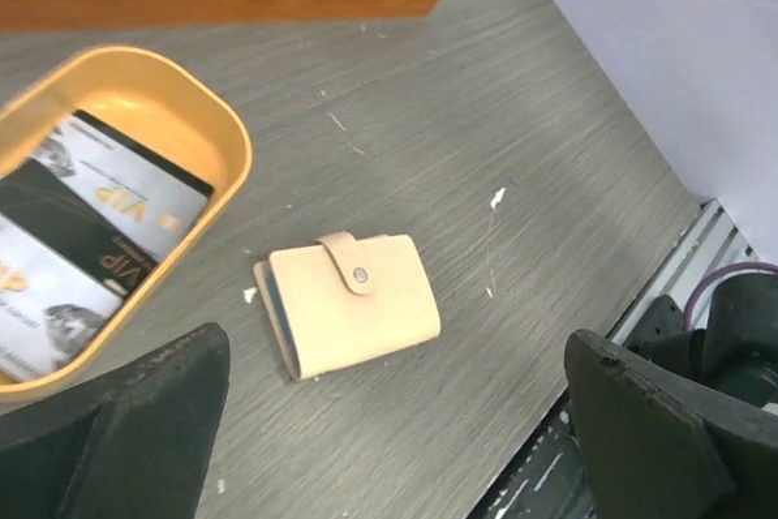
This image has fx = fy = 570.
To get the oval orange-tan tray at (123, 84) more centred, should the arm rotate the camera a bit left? yes
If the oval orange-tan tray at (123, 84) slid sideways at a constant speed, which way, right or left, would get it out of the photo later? right
